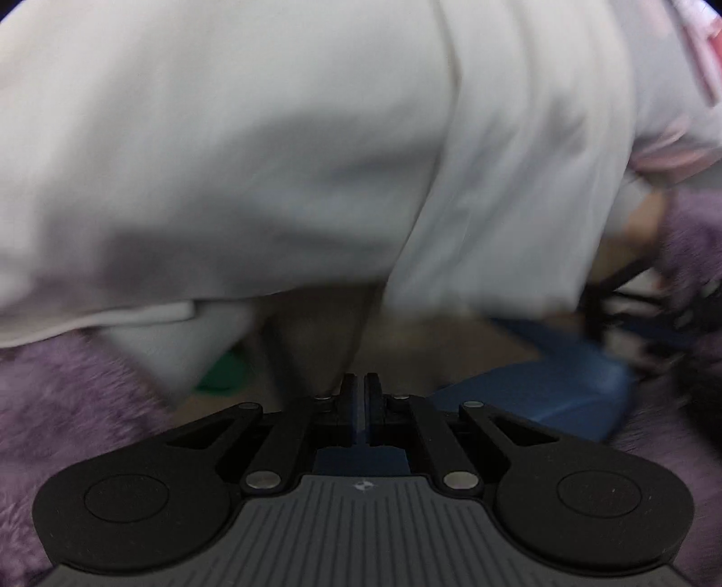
Prompt: depth from camera for the pale cream cotton garment seen at (x=280, y=149)
Options: 43 mm | 20 mm | 89 mm
Response: 89 mm

Prompt: Where along the depth axis is the spot at pixel (x=382, y=107), counting from the camera?
Options: 87 mm | 21 mm | 43 mm | 178 mm
Response: 87 mm

Prompt: Give me the depth of the spot at pixel (x=333, y=125).
Options: 87 mm | 54 mm | 33 mm
Response: 87 mm

Prompt: How far from the camera would you say the spot at pixel (x=208, y=151) is?
Options: 296 mm | 125 mm | 81 mm | 192 mm
Response: 81 mm

Prompt: Is the gap between the camera and the spot at pixel (x=274, y=167) smaller than 66 mm?
Options: Yes | No
Response: No

